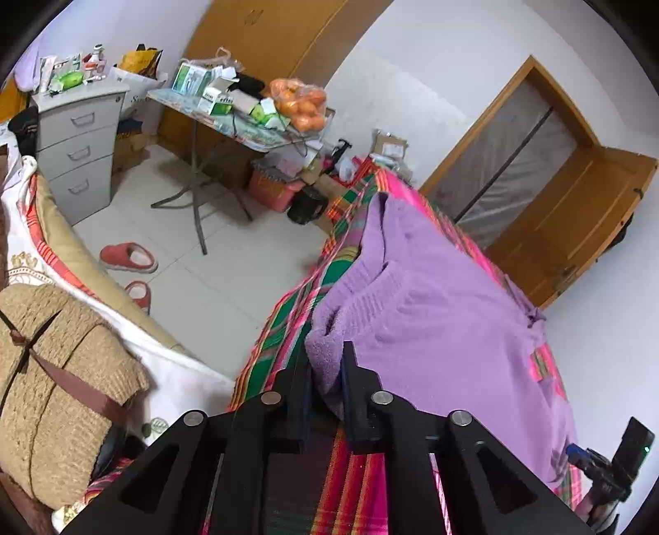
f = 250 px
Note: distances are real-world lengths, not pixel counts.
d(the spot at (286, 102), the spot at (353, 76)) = 0.86 metres.
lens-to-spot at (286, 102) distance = 0.82 metres.
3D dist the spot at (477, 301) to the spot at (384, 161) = 1.32 metres.
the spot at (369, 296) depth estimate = 0.16 metres.
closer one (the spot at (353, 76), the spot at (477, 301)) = The spot at (477, 301).
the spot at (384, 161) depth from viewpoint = 1.37 metres.
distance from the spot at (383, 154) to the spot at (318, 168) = 0.42 metres.
